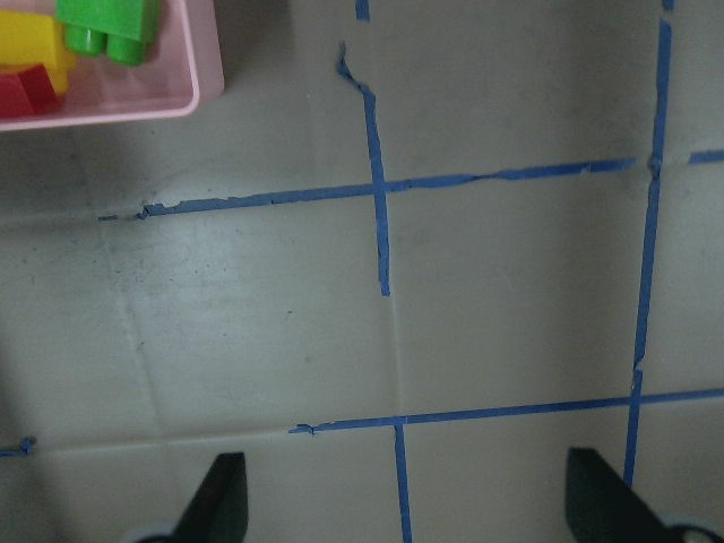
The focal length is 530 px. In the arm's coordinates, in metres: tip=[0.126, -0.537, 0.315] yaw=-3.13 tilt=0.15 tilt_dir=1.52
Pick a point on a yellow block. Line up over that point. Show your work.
Yellow block: pixel (31, 36)
Going straight down, the gripper lands at: (381, 242)
Offset right in the picture ≈ -0.262 m
Offset up in the picture ≈ 0.172 m
Picture right, in the arm's axes = (cos(yaw), sin(yaw)) = (cos(-3.13), sin(-3.13)) = (-1.000, -0.012)
Picture up, in the arm's axes = (-sin(yaw), cos(yaw)) = (0.012, -1.000)
Move = offset right * picture right + offset up * picture up = -0.262 * (-1.000, -0.012) + 0.172 * (0.012, -1.000) = (0.264, -0.169) m
Goal = tip + move = (0.126, -0.537) + (0.264, -0.169) = (0.390, -0.706) m
Distance to move = sqrt(0.264^2 + (-0.169)^2) = 0.313 m
Lined up before the move (within 0.02 m)? 0.313 >= 0.02, so no
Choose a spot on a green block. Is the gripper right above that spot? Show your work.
Green block: pixel (117, 27)
Going straight down, the gripper lands at: (381, 242)
Offset right in the picture ≈ -0.195 m
Offset up in the picture ≈ 0.175 m
Picture right, in the arm's axes = (cos(yaw), sin(yaw)) = (cos(-3.13), sin(-3.13)) = (-1.000, -0.012)
Picture up, in the arm's axes = (-sin(yaw), cos(yaw)) = (0.012, -1.000)
Move = offset right * picture right + offset up * picture up = -0.195 * (-1.000, -0.012) + 0.175 * (0.012, -1.000) = (0.197, -0.173) m
Goal = tip + move = (0.126, -0.537) + (0.197, -0.173) = (0.323, -0.710) m
Distance to move = sqrt(0.197^2 + (-0.173)^2) = 0.262 m
Lined up (within 0.02 m)? 0.262 >= 0.02, so no
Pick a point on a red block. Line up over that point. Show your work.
Red block: pixel (26, 89)
Going straight down, the gripper lands at: (381, 242)
Offset right in the picture ≈ -0.259 m
Offset up in the picture ≈ 0.132 m
Picture right, in the arm's axes = (cos(yaw), sin(yaw)) = (cos(-3.13), sin(-3.13)) = (-1.000, -0.012)
Picture up, in the arm's axes = (-sin(yaw), cos(yaw)) = (0.012, -1.000)
Move = offset right * picture right + offset up * picture up = -0.259 * (-1.000, -0.012) + 0.132 * (0.012, -1.000) = (0.261, -0.129) m
Goal = tip + move = (0.126, -0.537) + (0.261, -0.129) = (0.387, -0.666) m
Distance to move = sqrt(0.261^2 + (-0.129)^2) = 0.291 m
Lined up before the move (within 0.02 m)? 0.291 >= 0.02, so no
